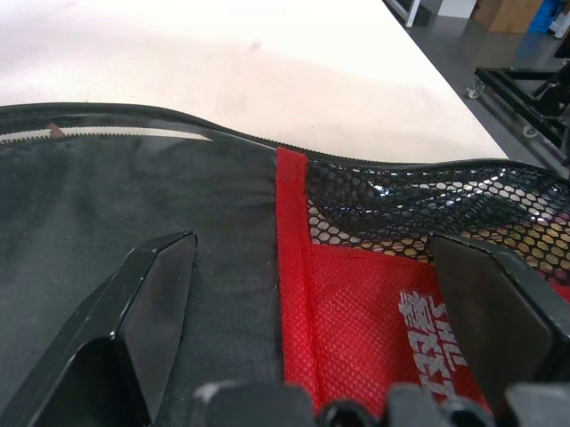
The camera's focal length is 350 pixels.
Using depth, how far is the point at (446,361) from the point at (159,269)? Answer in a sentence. The point at (159,269) lies at a distance from the point at (446,361) of about 3.0 inches.
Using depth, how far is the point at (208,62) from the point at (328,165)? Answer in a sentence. The point at (328,165) lies at a distance from the point at (208,62) of about 6.3 inches.
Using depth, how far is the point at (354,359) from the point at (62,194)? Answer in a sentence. The point at (62,194) lies at a distance from the point at (354,359) of about 4.2 inches.
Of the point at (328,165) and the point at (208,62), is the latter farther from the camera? Yes.
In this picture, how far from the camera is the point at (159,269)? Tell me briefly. The camera depth at the point at (159,269) is 2.9 inches.
